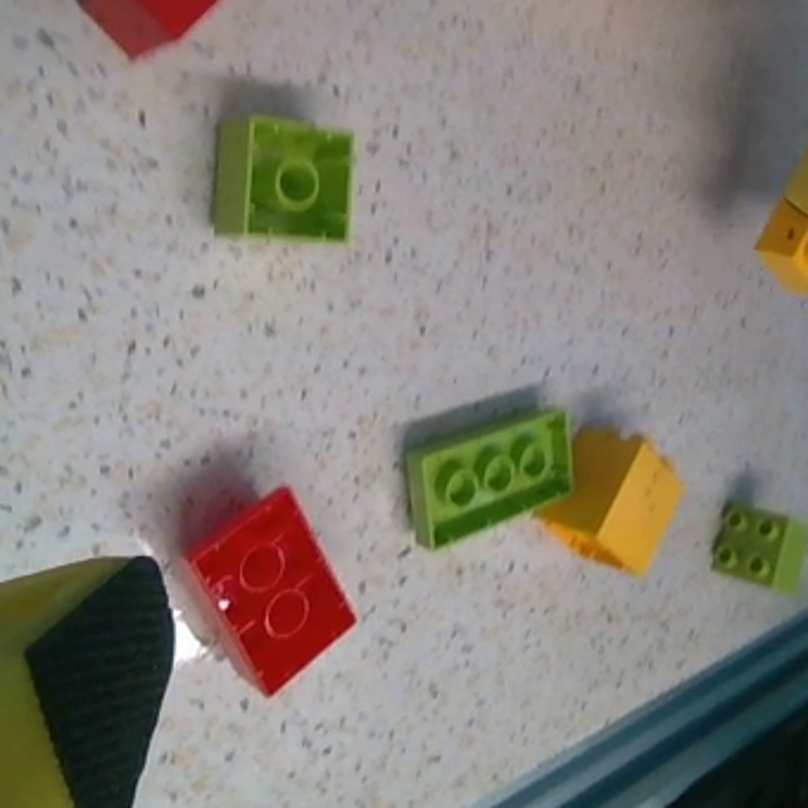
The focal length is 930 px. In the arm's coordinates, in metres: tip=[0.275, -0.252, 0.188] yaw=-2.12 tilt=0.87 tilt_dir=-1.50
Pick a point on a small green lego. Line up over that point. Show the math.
Small green lego: at (761, 543)
Where the gripper would land: (19, 404)
Gap right in the picture: about 0.285 m
Gap up in the picture: about -0.087 m
Picture right, in the arm's axes = (cos(yaw), sin(yaw)) = (cos(-2.12), sin(-2.12)) = (-0.522, -0.853)
Picture up, in the arm's axes = (-sin(yaw), cos(yaw)) = (0.853, -0.522)
Move = gap right * picture right + gap up * picture up = 0.285 * (-0.522, -0.853) + (-0.087) * (0.853, -0.522) = (-0.223, -0.198) m
Goal = tip + move = (0.275, -0.252) + (-0.223, -0.198) = (0.052, -0.450) m
Distance to move = sqrt((-0.223)^2 + (-0.198)^2) = 0.298 m
Already lined up (within 0.02 m)? 0.298 >= 0.02, so no
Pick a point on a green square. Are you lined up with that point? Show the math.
Green square: at (286, 177)
Where the gripper would land: (19, 404)
Gap right in the picture: about 0.062 m
Gap up in the picture: about 0.058 m
Picture right, in the arm's axes = (cos(yaw), sin(yaw)) = (cos(-2.12), sin(-2.12)) = (-0.522, -0.853)
Picture up, in the arm's axes = (-sin(yaw), cos(yaw)) = (0.853, -0.522)
Move = gap right * picture right + gap up * picture up = 0.062 * (-0.522, -0.853) + 0.058 * (0.853, -0.522) = (0.017, -0.083) m
Goal = tip + move = (0.275, -0.252) + (0.017, -0.083) = (0.292, -0.335) m
Distance to move = sqrt(0.017^2 + (-0.083)^2) = 0.085 m
Lined up (within 0.02 m)? 0.085 >= 0.02, so no
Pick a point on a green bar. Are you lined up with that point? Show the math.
Green bar: at (488, 471)
Where the gripper would land: (19, 404)
Gap right in the picture: about 0.140 m
Gap up in the picture: about -0.035 m
Picture right, in the arm's axes = (cos(yaw), sin(yaw)) = (cos(-2.12), sin(-2.12)) = (-0.522, -0.853)
Picture up, in the arm's axes = (-sin(yaw), cos(yaw)) = (0.853, -0.522)
Move = gap right * picture right + gap up * picture up = 0.140 * (-0.522, -0.853) + (-0.035) * (0.853, -0.522) = (-0.103, -0.101) m
Goal = tip + move = (0.275, -0.252) + (-0.103, -0.101) = (0.172, -0.353) m
Distance to move = sqrt((-0.103)^2 + (-0.101)^2) = 0.144 m
Lined up (within 0.02 m)? 0.144 >= 0.02, so no
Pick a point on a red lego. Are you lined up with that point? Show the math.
Red lego: at (264, 588)
Where the gripper would land: (19, 404)
Gap right in the picture: about 0.054 m
Gap up in the picture: about -0.051 m
Picture right, in the arm's axes = (cos(yaw), sin(yaw)) = (cos(-2.12), sin(-2.12)) = (-0.522, -0.853)
Picture up, in the arm's axes = (-sin(yaw), cos(yaw)) = (0.853, -0.522)
Move = gap right * picture right + gap up * picture up = 0.054 * (-0.522, -0.853) + (-0.051) * (0.853, -0.522) = (-0.072, -0.019) m
Goal = tip + move = (0.275, -0.252) + (-0.072, -0.019) = (0.203, -0.271) m
Distance to move = sqrt((-0.072)^2 + (-0.019)^2) = 0.074 m
Lined up (within 0.02 m)? 0.074 >= 0.02, so no
